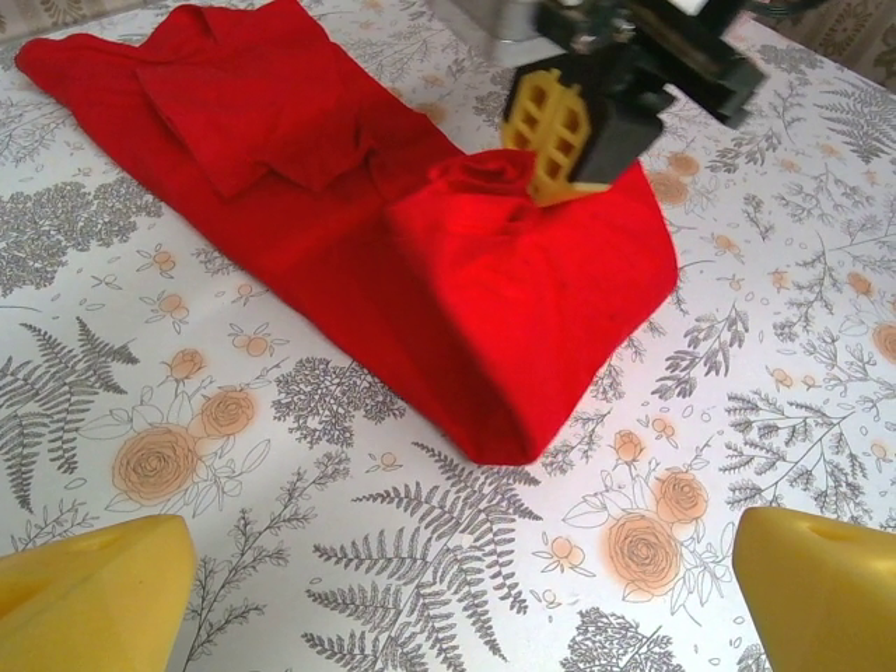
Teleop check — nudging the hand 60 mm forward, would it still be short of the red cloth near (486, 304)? Yep
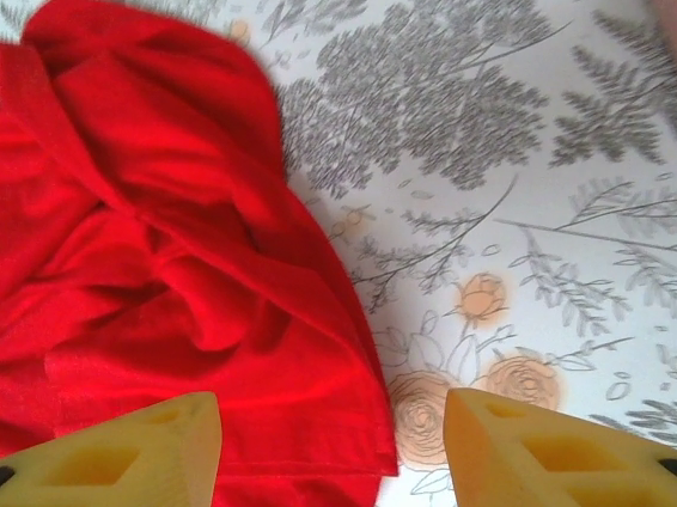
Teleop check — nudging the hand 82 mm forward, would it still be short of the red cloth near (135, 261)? Yep
